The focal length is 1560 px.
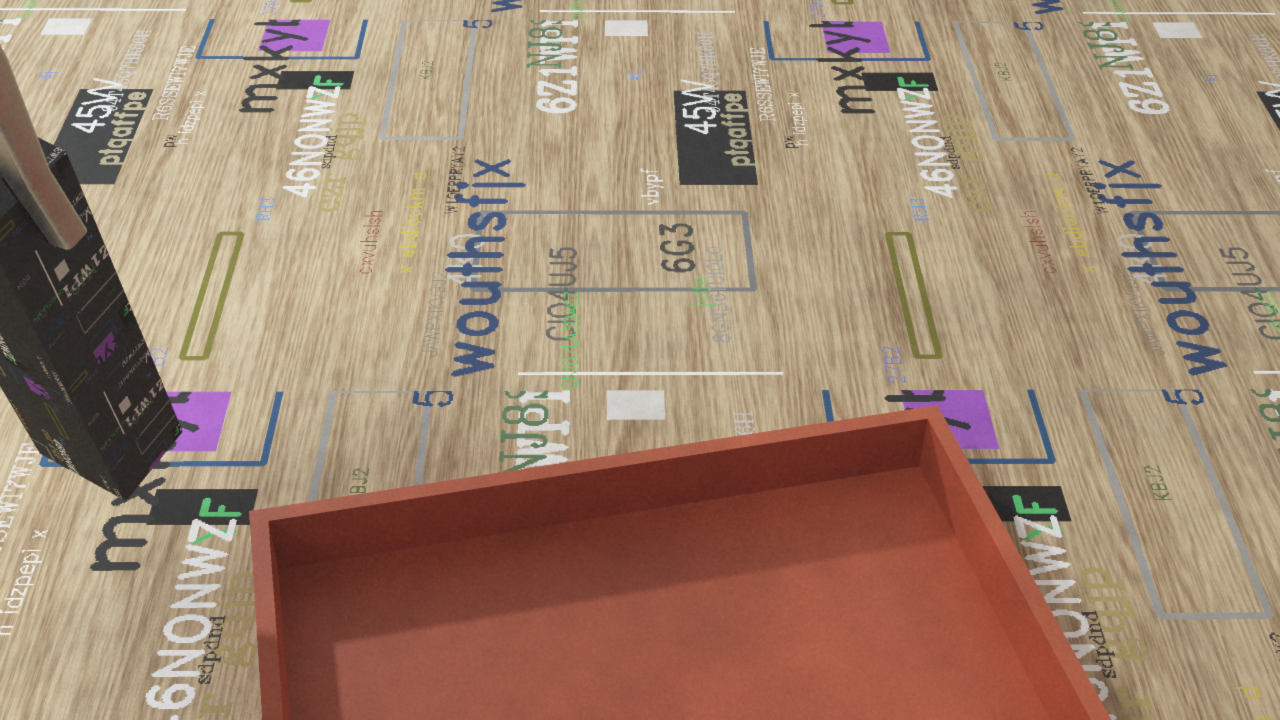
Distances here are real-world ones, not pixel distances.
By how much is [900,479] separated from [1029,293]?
170mm

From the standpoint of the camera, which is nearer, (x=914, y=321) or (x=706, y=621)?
(x=706, y=621)

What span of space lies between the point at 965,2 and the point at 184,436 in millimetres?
628

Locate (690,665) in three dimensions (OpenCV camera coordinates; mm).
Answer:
(21, 127, 648)

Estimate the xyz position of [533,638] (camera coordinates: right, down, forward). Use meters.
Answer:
(-0.045, 0.117, 0.657)

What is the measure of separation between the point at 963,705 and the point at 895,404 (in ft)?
0.60

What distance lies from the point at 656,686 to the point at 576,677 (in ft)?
0.11

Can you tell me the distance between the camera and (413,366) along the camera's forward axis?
79.1cm

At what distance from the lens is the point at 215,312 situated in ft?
2.69

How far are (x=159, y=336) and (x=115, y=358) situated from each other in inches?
9.84

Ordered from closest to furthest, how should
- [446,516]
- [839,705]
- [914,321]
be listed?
[839,705]
[446,516]
[914,321]

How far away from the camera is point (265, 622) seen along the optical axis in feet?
2.04

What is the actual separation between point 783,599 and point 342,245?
1.118ft

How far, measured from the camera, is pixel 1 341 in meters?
0.54

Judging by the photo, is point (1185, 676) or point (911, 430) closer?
point (1185, 676)

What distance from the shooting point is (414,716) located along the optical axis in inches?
24.66

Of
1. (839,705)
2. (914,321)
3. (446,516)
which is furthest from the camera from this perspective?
(914,321)

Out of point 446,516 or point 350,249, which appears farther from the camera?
point 350,249

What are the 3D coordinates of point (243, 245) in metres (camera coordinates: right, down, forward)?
(-0.220, -0.063, 0.865)

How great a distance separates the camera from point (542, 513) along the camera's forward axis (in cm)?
70.0

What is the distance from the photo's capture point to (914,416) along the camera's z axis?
719mm

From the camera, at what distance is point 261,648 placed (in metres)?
0.61

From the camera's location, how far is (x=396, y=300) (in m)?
0.83
